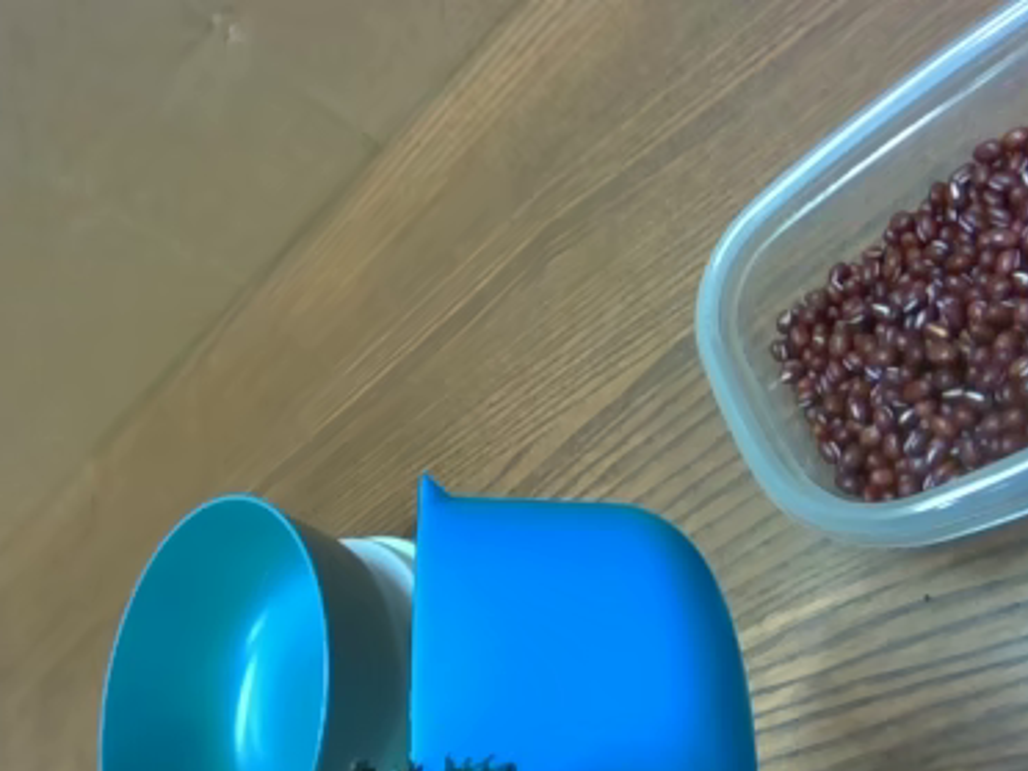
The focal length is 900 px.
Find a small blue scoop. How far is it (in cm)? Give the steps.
Location: (576, 678)
Endpoints: (413, 737), (753, 737)
Apparent size = 753 - 413 = 340 px
True size ≈ 4.2 cm
Distance from the camera = focal length · true size / apparent size = 900 · 4.2 / 340 = 11.1 cm
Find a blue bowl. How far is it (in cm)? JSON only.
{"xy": [258, 675], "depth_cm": 43.5}
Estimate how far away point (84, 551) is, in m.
0.718
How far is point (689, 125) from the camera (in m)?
0.389
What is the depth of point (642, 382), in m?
0.372
